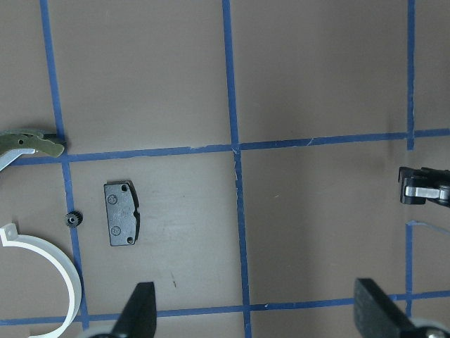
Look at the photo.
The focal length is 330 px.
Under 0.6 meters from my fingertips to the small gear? yes
